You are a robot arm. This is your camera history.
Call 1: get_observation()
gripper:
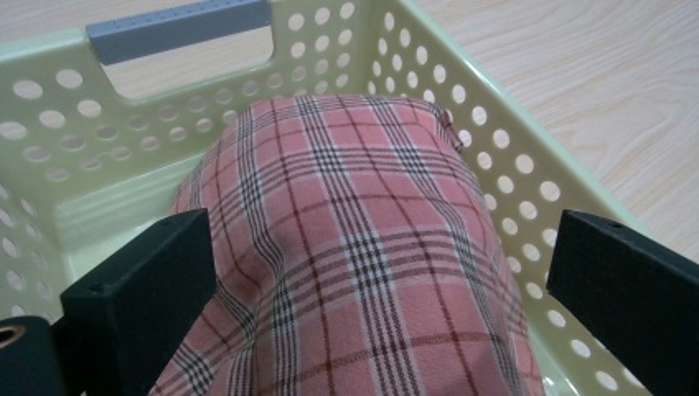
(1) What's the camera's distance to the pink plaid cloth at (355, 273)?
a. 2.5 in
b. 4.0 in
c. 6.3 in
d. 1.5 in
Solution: b
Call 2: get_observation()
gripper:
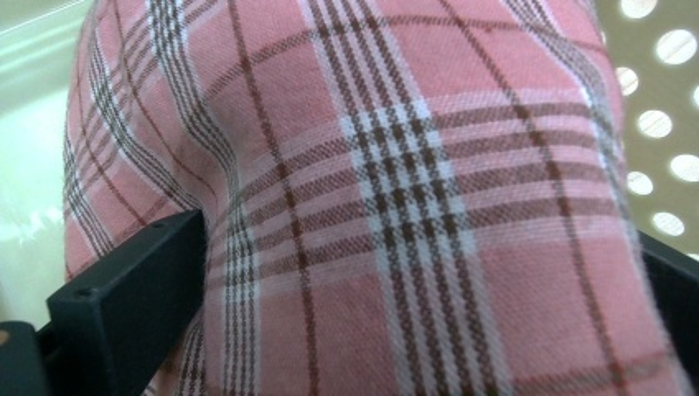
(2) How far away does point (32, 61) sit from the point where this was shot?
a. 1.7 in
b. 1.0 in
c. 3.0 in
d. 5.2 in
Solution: d
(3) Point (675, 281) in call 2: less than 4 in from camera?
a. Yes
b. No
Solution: a
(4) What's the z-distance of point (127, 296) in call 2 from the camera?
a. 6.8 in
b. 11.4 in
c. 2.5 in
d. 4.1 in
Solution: c
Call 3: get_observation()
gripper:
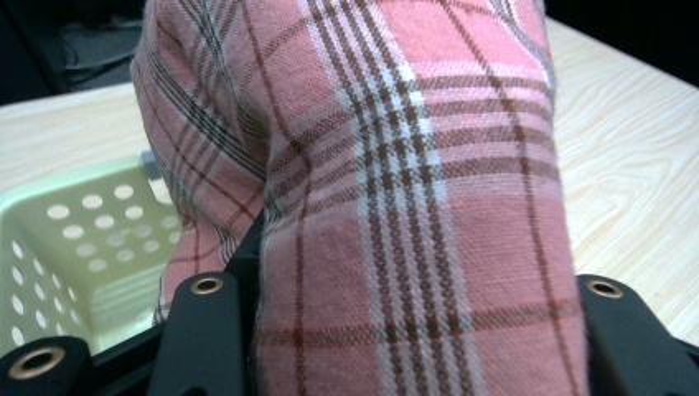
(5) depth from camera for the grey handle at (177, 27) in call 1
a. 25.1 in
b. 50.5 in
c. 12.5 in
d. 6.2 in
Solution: d
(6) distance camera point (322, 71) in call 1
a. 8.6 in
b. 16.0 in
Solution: a
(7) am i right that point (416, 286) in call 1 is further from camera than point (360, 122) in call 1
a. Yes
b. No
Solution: b
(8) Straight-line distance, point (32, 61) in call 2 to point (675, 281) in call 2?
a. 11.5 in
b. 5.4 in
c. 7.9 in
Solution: c
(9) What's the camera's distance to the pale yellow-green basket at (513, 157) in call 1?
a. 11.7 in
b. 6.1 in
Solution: b
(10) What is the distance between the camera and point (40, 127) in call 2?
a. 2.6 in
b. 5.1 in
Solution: b
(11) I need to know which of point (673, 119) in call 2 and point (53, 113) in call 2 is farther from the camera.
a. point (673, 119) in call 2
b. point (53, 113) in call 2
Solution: b
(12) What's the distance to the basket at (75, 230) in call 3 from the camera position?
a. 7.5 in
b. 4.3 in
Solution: a
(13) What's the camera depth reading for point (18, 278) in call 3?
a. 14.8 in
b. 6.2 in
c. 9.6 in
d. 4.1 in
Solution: b
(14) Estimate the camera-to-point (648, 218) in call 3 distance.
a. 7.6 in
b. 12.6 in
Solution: b
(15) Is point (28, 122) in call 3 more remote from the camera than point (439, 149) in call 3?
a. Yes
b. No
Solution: a
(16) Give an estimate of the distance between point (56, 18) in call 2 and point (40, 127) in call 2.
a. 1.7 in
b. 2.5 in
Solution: a
